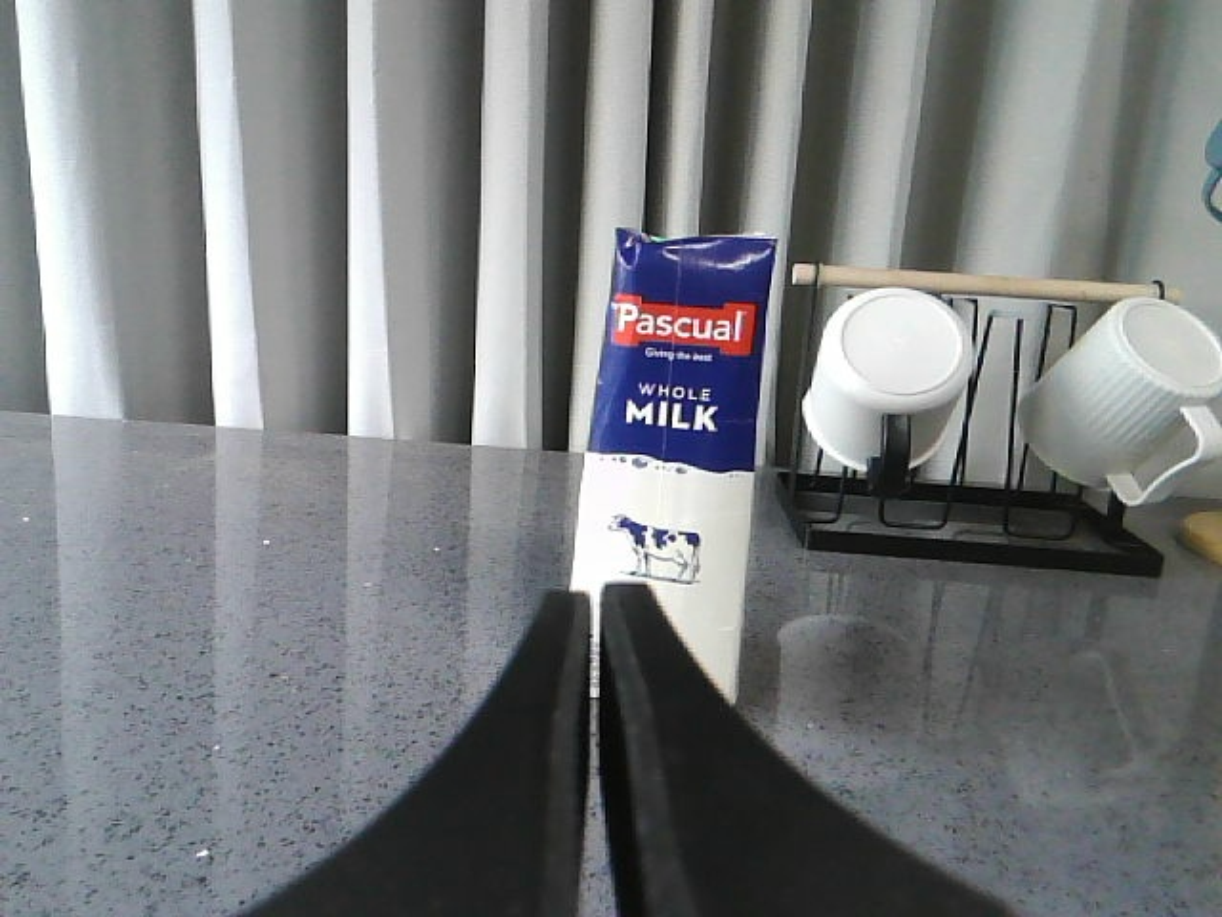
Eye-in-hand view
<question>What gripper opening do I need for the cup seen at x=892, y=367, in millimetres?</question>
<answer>85mm</answer>
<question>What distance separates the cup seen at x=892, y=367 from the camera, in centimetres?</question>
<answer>55.3cm</answer>
